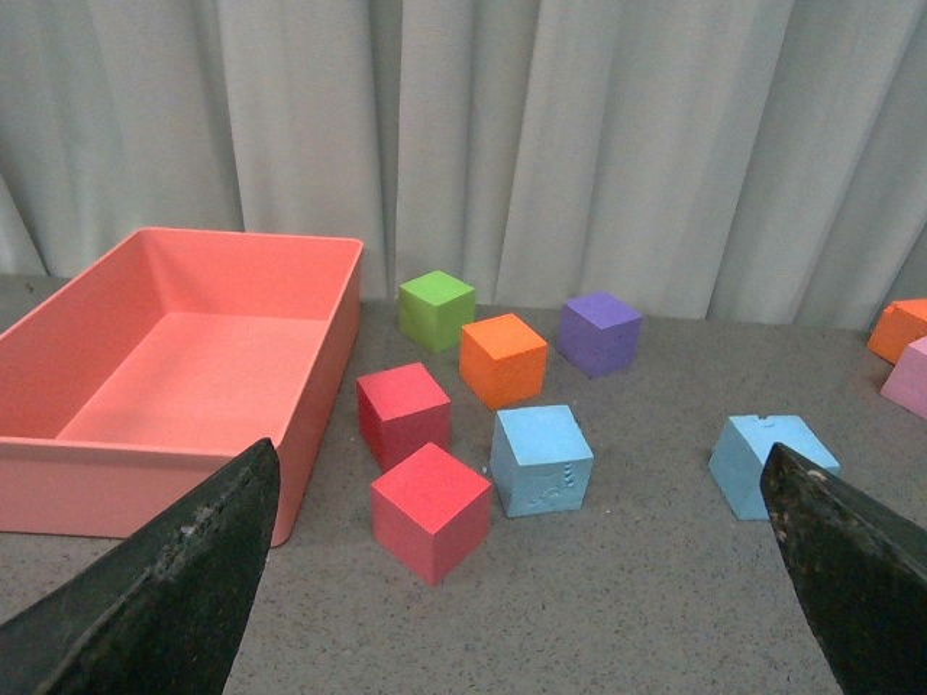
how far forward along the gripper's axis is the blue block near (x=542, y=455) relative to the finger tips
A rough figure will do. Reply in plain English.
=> Around 25 cm to go.
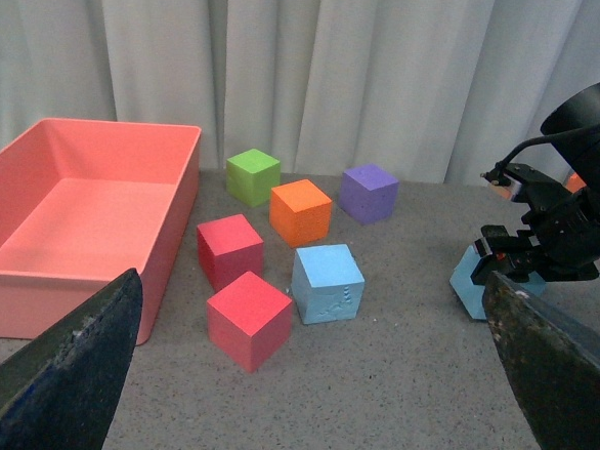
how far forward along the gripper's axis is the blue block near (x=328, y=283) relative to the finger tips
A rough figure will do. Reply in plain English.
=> Around 24 cm to go.
